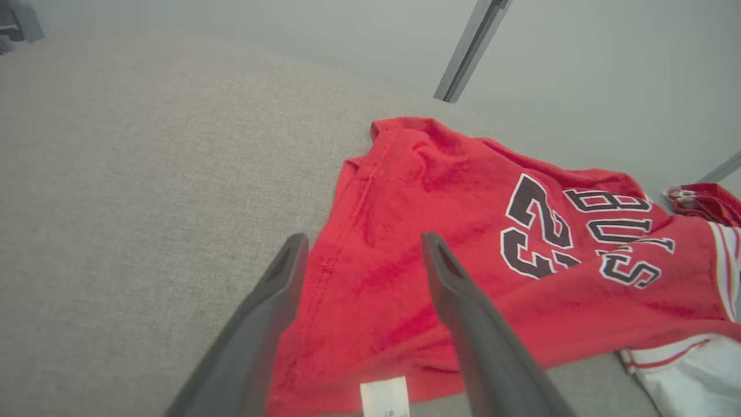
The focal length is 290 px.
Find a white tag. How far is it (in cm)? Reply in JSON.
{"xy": [385, 397], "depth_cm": 14.9}
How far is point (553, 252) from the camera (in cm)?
25.0
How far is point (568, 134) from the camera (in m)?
0.835
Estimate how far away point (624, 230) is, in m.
0.256
